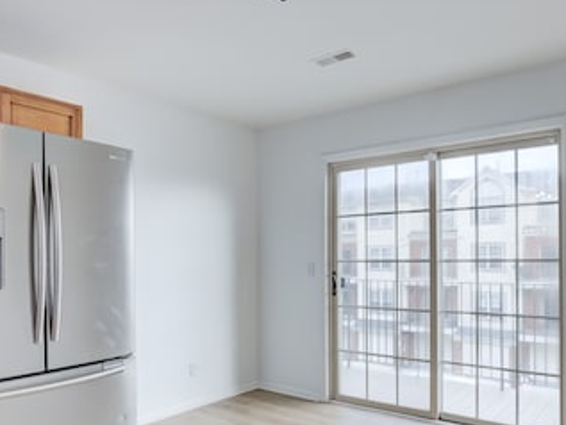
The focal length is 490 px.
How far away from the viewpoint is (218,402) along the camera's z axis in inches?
169

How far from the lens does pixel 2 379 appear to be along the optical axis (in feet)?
7.78

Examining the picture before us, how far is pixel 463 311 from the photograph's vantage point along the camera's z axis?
141 inches

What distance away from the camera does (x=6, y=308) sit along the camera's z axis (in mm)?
2420

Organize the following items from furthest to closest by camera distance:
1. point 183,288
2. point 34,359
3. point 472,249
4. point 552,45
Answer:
point 183,288 > point 472,249 > point 552,45 > point 34,359

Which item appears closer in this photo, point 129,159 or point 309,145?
point 129,159

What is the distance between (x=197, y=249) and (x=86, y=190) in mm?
1681

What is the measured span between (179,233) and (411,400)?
238 centimetres

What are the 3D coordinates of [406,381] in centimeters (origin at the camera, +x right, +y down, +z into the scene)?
(103, 140, 385)

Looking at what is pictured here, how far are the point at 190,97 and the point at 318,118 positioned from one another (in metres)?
1.15

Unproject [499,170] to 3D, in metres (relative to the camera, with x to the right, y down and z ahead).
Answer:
(1.59, -0.30, 3.47)

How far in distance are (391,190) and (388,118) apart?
1.93 feet

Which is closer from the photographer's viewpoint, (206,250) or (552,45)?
(552,45)

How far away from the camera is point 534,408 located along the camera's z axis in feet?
10.4

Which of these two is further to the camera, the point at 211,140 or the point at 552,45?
the point at 211,140

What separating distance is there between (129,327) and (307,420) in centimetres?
168

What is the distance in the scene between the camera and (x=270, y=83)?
3749 mm

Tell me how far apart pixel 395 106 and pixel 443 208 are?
3.07 feet

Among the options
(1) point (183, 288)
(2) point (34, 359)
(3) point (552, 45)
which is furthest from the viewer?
(1) point (183, 288)

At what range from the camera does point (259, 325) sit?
4842 millimetres

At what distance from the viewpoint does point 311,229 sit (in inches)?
177

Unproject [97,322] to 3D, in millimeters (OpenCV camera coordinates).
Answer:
(-990, 608, 2743)

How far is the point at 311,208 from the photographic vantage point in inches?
178
